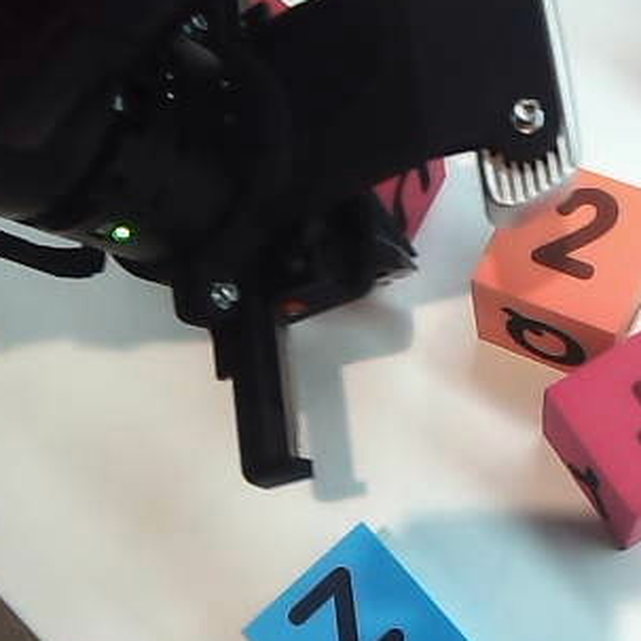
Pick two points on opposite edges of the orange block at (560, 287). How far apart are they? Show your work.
True span ≈ 6.5 cm
Opposite edges: (533, 357), (604, 178)
Span in pixels = √((604 - 533)² + (357 - 178)²) = 193 px
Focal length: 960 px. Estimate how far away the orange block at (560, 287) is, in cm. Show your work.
Depth = focal length × true span / span in pixels = 960 × 6.5 / 193 = 32.3 cm
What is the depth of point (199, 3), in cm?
17.3
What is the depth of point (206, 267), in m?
0.251
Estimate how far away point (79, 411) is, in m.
0.381
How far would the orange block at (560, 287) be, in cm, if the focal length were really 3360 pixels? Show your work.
Depth = focal length × true span / span in pixels = 3360 × 6.5 / 193 = 113.2 cm
